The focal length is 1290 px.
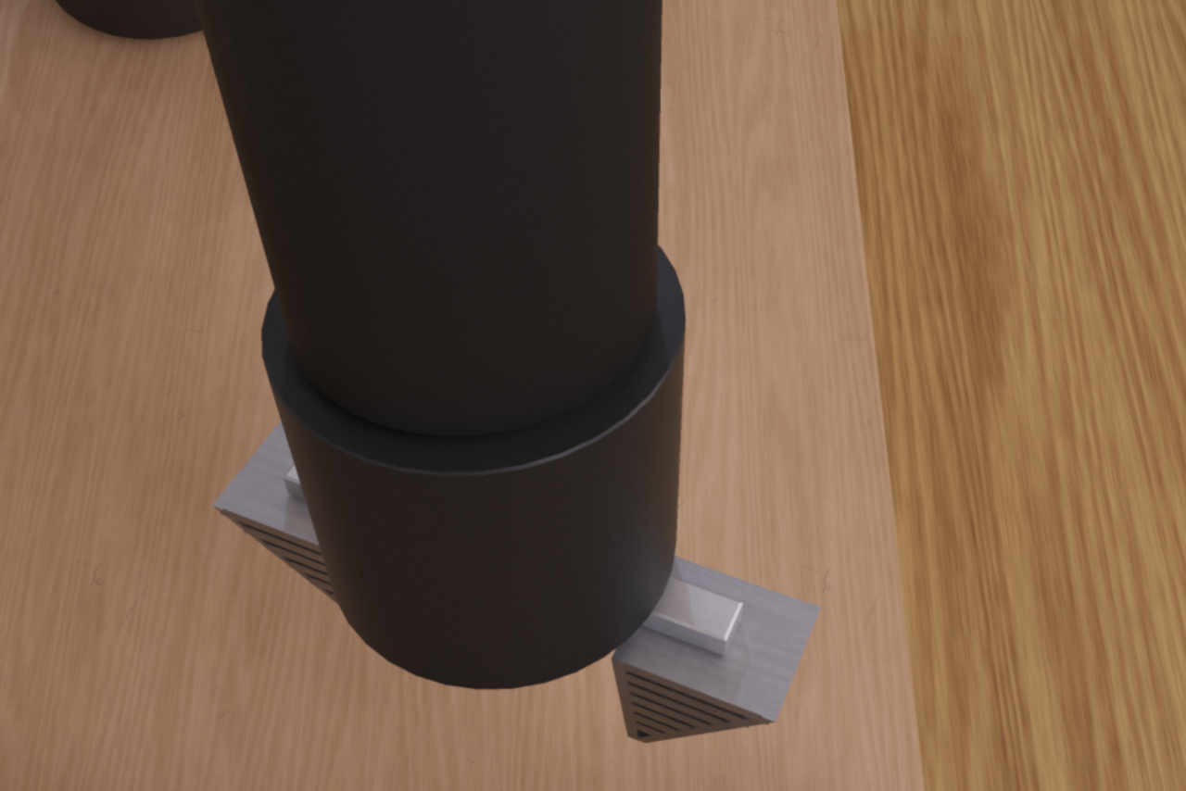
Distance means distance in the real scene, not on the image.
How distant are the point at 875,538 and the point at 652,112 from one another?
335 mm

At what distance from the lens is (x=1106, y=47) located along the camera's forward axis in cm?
152.0

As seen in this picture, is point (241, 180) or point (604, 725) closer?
point (604, 725)

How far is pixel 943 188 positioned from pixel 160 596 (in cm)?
114.4

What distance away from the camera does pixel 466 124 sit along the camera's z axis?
146 mm

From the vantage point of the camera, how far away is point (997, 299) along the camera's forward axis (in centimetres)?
136.0

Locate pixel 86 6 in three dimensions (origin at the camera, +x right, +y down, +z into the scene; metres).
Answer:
(-0.219, -0.169, 0.558)

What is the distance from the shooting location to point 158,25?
56.3 centimetres

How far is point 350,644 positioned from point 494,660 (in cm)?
24.6

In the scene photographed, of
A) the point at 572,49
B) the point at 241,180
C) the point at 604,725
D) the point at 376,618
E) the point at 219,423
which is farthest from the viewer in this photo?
the point at 241,180

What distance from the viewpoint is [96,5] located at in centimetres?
55.5

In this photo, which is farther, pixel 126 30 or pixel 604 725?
pixel 126 30

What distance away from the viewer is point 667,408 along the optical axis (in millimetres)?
203

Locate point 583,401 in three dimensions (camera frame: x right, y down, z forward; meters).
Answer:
(-0.001, 0.001, 0.189)

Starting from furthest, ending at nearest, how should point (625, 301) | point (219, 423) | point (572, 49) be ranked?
point (219, 423)
point (625, 301)
point (572, 49)

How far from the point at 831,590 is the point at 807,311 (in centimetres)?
11.7

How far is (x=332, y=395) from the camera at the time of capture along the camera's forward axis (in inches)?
7.45

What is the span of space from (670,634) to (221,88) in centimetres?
13.2

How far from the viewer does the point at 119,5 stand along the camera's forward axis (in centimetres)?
55.2

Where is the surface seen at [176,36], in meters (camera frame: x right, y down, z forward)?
(-0.184, -0.159, 0.571)

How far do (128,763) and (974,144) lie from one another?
1241mm

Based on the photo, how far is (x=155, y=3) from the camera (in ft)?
1.81
